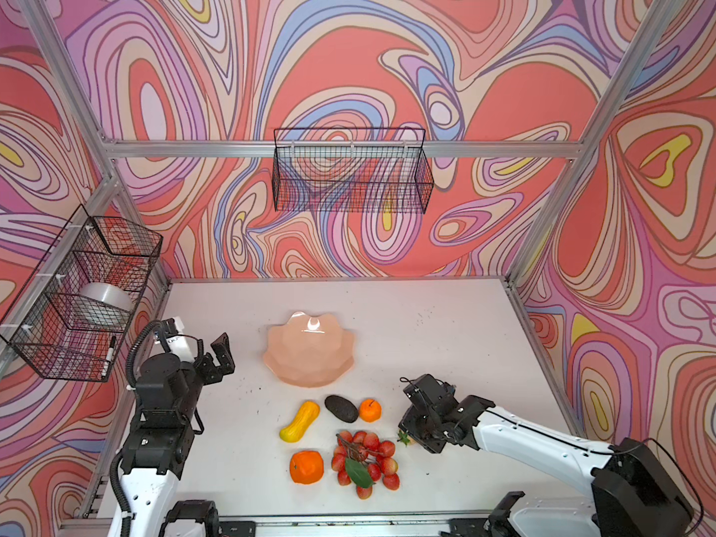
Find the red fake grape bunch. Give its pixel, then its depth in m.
(361, 459), 0.822 m
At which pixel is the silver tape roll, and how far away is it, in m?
(109, 292), 0.761 m
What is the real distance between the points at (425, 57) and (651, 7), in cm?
43.5
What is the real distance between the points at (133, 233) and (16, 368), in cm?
36.4
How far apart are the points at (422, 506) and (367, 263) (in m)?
0.742
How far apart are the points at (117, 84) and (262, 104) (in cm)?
32.5
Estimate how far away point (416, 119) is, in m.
0.905
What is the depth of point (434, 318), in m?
1.144
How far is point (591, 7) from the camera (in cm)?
73.6
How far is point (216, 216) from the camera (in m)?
1.101
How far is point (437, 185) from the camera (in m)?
1.040
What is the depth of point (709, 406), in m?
0.634
